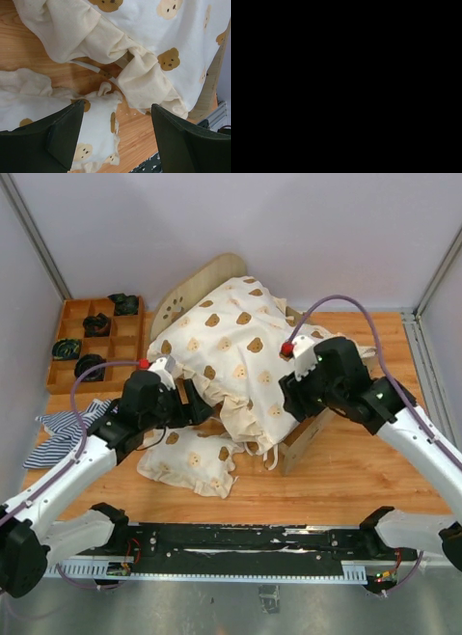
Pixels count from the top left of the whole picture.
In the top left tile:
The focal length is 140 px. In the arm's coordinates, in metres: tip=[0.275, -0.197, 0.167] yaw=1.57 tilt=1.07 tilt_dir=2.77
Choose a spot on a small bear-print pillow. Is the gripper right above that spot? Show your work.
Small bear-print pillow: at (95, 135)
Spot straight below the gripper: (74, 101)
Gap right in the picture ≈ 0.021 m
Gap up in the picture ≈ -0.055 m
Picture right, in the arm's axes = (cos(yaw), sin(yaw)) = (cos(1.57), sin(1.57)) = (0.001, 1.000)
Picture up, in the arm's axes = (-sin(yaw), cos(yaw)) = (-1.000, 0.001)
Move = gap right · picture right + gap up · picture up = 0.021 · (0.001, 1.000) + (-0.055) · (-1.000, 0.001) = (0.055, 0.021) m
New position = tip + move = (0.275, -0.197) + (0.055, 0.021) = (0.330, -0.176) m
Length of the move = √(0.055² + 0.021²) = 0.059 m
Lined up (within 0.02 m)? 0.059 ≥ 0.02, so no
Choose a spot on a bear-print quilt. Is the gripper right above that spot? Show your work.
Bear-print quilt: at (173, 32)
Spot straight below the gripper: (74, 101)
Gap right in the picture ≈ 0.080 m
Gap up in the picture ≈ 0.098 m
Picture right, in the arm's axes = (cos(yaw), sin(yaw)) = (cos(1.57), sin(1.57)) = (0.001, 1.000)
Picture up, in the arm's axes = (-sin(yaw), cos(yaw)) = (-1.000, 0.001)
Move = gap right · picture right + gap up · picture up = 0.080 · (0.001, 1.000) + 0.098 · (-1.000, 0.001) = (-0.098, 0.080) m
New position = tip + move = (0.275, -0.197) + (-0.098, 0.080) = (0.177, -0.117) m
Length of the move = √((-0.098)² + 0.080²) = 0.127 m
Lined up (within 0.02 m)? 0.127 ≥ 0.02, so no
